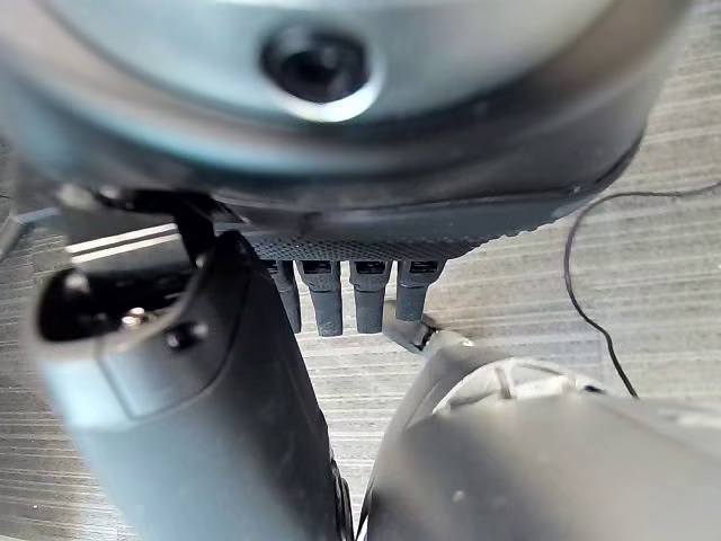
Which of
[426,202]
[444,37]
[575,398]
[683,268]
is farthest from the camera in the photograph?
[683,268]

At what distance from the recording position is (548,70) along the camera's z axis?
0.148ft

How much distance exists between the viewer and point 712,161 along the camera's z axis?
0.503 m

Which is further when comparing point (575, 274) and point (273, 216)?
point (575, 274)

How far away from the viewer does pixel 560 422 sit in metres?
0.108

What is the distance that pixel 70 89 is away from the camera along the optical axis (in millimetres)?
41

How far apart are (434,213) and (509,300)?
578 mm

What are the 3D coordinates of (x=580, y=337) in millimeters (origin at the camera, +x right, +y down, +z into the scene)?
(365, 92, 556)

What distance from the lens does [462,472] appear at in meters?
0.101

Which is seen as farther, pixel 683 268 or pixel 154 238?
pixel 683 268

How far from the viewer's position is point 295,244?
8.6 cm

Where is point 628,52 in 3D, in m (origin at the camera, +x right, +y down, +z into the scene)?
(0.036, -0.031, 0.045)

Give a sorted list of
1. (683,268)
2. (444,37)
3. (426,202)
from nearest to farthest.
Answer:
(444,37) → (426,202) → (683,268)

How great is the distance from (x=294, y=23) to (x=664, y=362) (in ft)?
2.304

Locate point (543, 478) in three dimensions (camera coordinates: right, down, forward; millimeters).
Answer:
(48, 51, 87)

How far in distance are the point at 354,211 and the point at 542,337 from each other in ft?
1.992

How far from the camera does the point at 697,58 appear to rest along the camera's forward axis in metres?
0.506

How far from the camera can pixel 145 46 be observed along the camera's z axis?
0.039 m

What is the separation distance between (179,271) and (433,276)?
103 millimetres

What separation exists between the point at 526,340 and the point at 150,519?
24.38 inches

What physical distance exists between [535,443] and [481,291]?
527mm

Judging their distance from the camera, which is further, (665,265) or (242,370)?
(665,265)

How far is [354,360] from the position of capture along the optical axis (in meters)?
0.682
